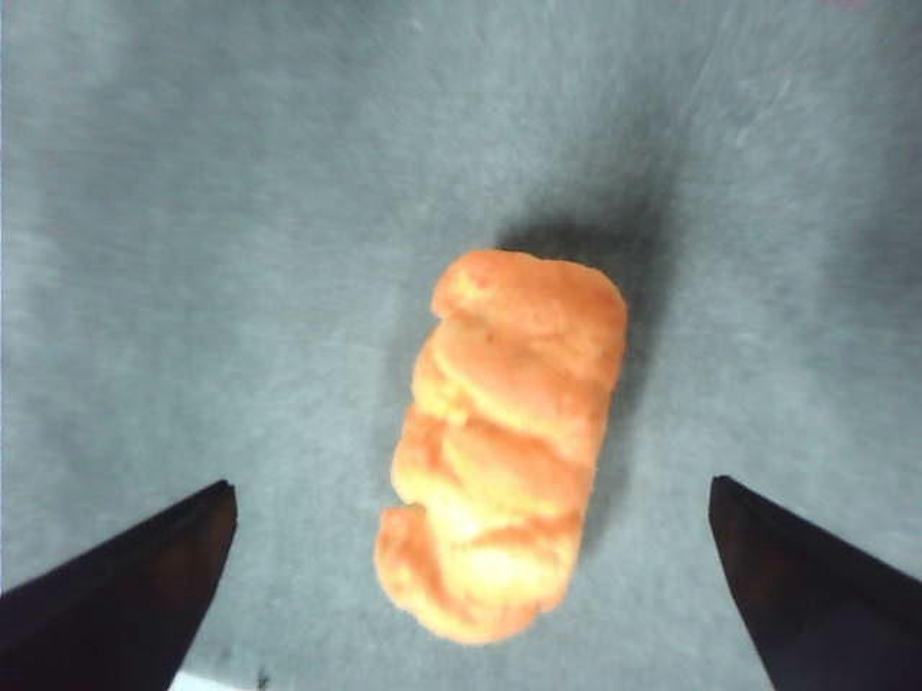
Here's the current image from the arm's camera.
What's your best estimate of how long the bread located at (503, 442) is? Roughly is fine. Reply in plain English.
It comes to about 10 cm.

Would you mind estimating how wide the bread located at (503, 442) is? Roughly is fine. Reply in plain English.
roughly 5 cm

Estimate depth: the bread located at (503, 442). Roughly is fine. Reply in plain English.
Its depth is about 16 cm.

